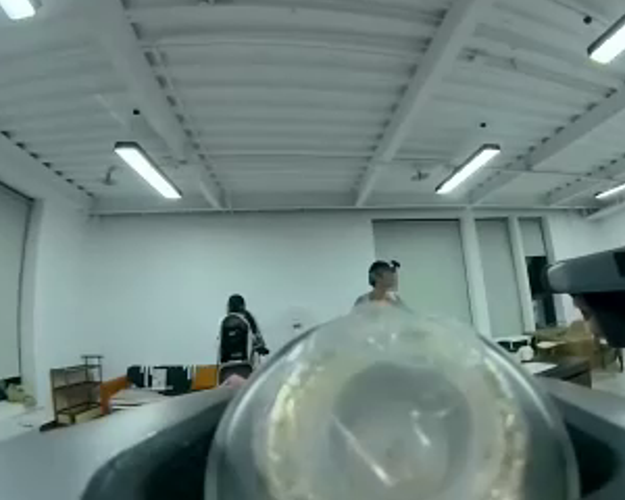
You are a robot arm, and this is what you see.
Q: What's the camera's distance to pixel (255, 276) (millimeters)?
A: Approx. 4487 mm
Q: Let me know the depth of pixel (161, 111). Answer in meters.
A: Approx. 2.351 m
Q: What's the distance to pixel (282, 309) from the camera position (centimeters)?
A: Approx. 440.8 cm
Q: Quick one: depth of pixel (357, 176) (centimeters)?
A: Approx. 398.1 cm
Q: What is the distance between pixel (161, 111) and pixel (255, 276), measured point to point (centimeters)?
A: Approx. 260.0 cm
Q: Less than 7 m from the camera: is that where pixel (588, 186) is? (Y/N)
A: Y
